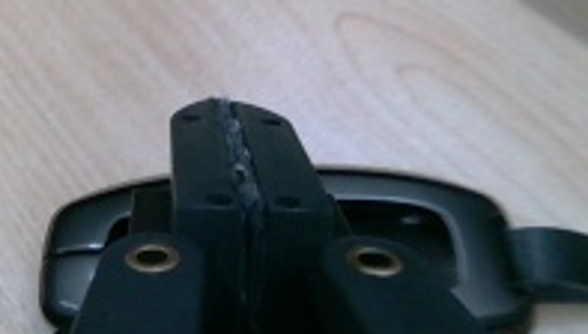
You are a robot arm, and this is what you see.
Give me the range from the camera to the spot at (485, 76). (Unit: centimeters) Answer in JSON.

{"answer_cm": 16.7}

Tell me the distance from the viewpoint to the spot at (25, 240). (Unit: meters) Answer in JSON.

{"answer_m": 0.129}

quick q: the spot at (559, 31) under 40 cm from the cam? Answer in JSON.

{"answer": true}

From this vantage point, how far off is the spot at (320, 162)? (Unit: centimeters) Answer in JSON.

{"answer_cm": 14.9}

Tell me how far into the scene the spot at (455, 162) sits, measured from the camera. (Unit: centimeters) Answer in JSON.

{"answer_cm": 15.3}

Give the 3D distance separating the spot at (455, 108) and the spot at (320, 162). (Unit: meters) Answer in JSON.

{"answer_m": 0.036}

